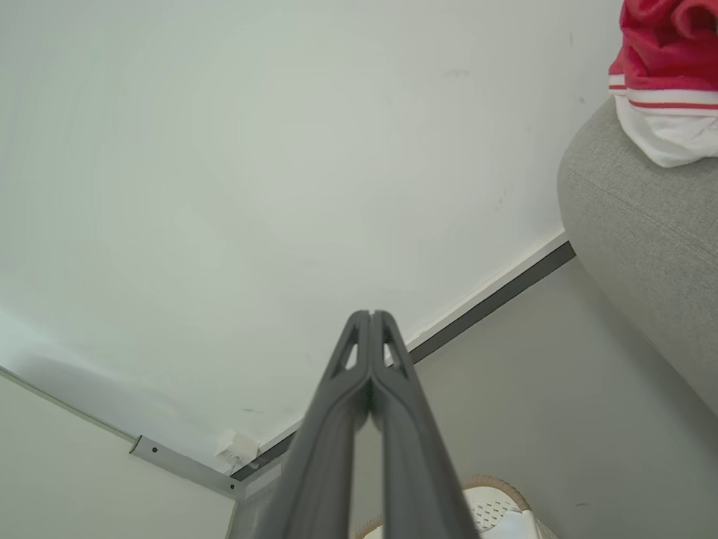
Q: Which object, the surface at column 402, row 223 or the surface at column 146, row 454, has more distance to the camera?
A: surface at column 146, row 454
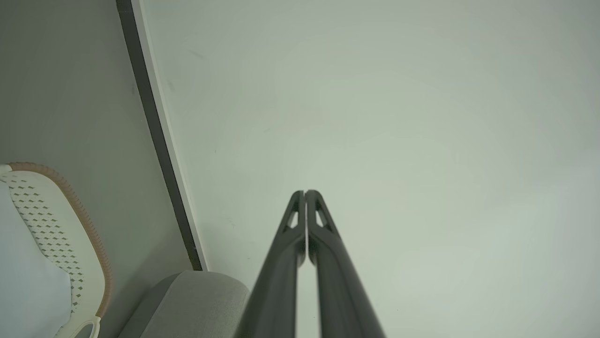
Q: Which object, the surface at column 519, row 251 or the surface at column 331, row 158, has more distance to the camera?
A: surface at column 519, row 251
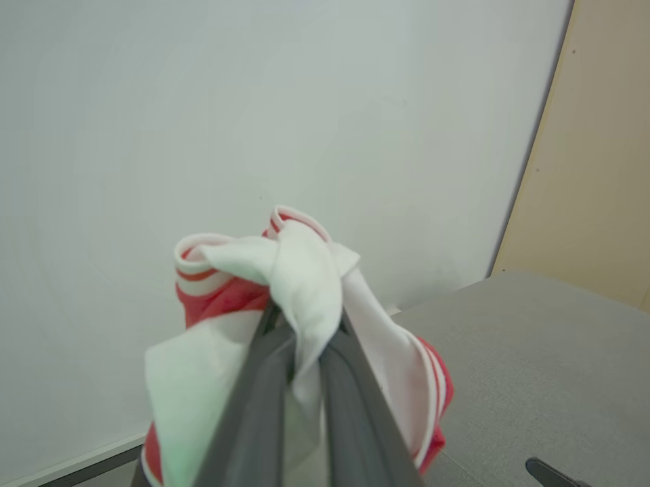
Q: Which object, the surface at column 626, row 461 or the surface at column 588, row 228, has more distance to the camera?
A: surface at column 588, row 228
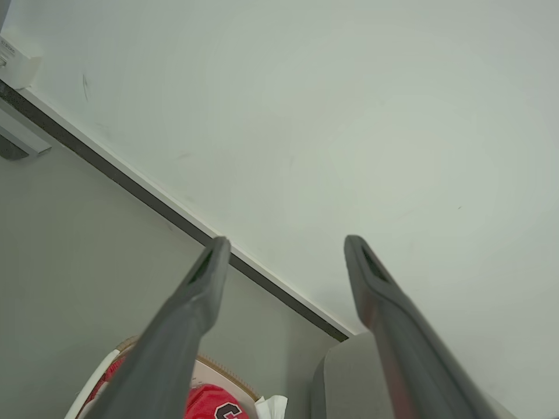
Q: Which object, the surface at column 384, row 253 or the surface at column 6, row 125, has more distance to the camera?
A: surface at column 384, row 253
